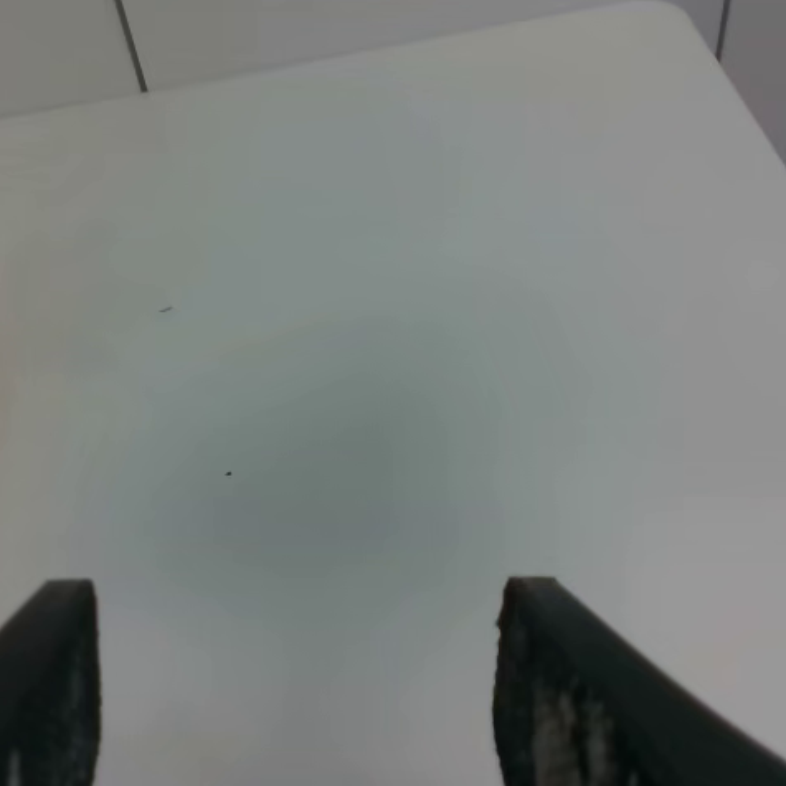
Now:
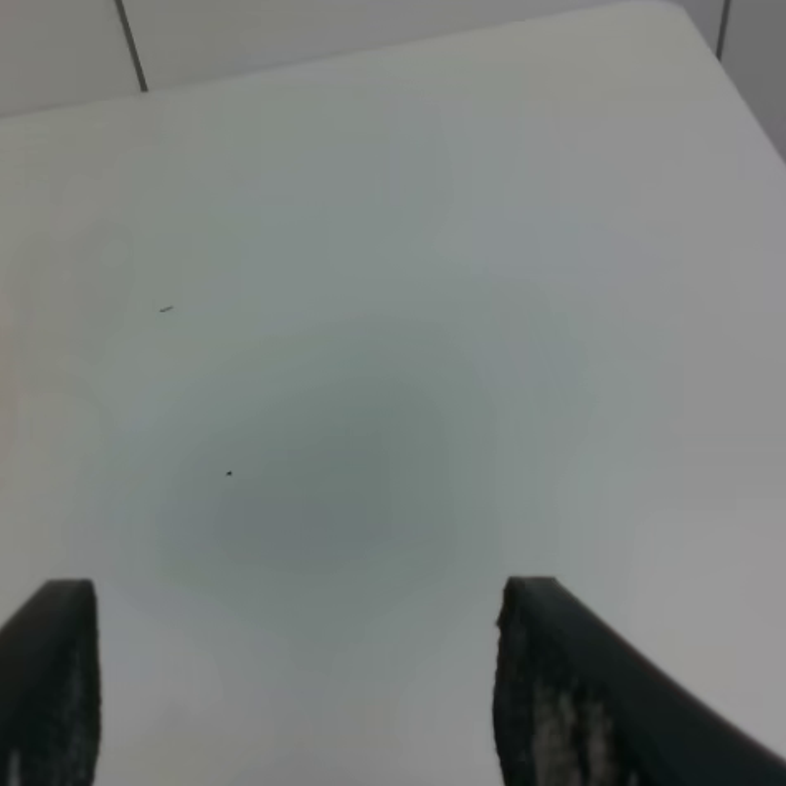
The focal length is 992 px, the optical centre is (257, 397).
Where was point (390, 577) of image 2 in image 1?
[388, 579]
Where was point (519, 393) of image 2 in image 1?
[518, 394]
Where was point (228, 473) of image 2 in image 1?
[225, 474]
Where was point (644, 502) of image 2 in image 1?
[645, 504]
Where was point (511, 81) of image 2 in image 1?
[510, 82]
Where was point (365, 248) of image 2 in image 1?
[364, 249]
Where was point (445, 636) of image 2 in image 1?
[443, 639]
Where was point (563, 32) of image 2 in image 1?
[563, 32]
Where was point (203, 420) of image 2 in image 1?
[201, 421]
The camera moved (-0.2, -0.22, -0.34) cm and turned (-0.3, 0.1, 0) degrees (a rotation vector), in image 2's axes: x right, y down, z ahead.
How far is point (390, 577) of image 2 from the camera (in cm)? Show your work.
In image 1: (388, 579)
Lens distortion: small
With the camera's turn undone = (388, 579) rotated by (0.3, -0.1, 0) degrees = (386, 574)
Parallax in x = 386 - 390 = -4 px, too small to triangulate
Depth ~ 41.1 cm
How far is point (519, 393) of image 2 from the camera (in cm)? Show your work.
In image 1: (518, 394)
Lens distortion: small
With the camera's turn undone = (518, 394) rotated by (0.3, -0.1, 0) degrees = (516, 389)
Parallax in y = 389 - 393 = -4 px, too small to triangulate
Depth ~ 46.1 cm
